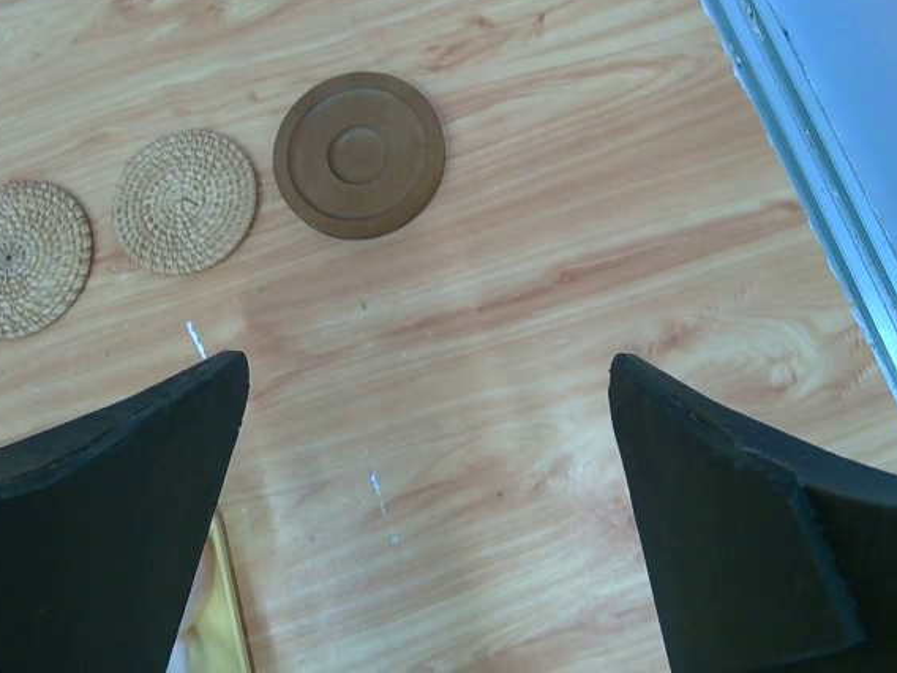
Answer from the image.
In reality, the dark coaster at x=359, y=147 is 10.9 cm wide.
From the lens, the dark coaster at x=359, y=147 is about 38.8 cm away.
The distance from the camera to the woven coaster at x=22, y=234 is 39.9 cm.
